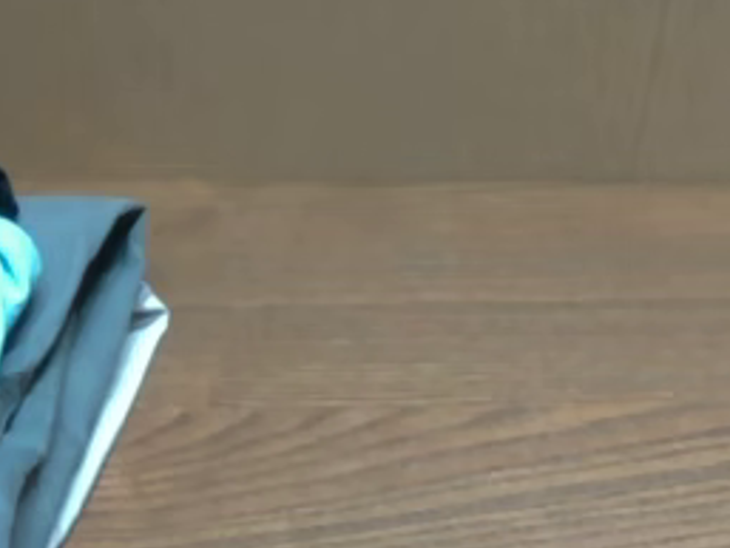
Question: What depth would a depth sensor at the camera report for the spot at <302, 424>?
(A) 0.25 m
(B) 0.63 m
(C) 0.39 m
Answer: (C) 0.39 m

Question: What distance is there between the spot at <311, 126> and the spot at <720, 177>?
(A) 0.96 m
(B) 0.52 m
(C) 0.29 m
(D) 1.74 m
Answer: (C) 0.29 m

Question: Which is closest to the camera between the spot at <311, 126> and the spot at <606, 373>?
(A) the spot at <311, 126>
(B) the spot at <606, 373>
Answer: (B) the spot at <606, 373>

Question: Let me know the depth of the spot at <146, 197>.
(A) 1.30 m
(B) 0.59 m
Answer: (B) 0.59 m

Question: For this image, is the camera closer to the spot at <720, 177> or not, when compared with the spot at <609, 410>?
(A) No
(B) Yes
Answer: (A) No

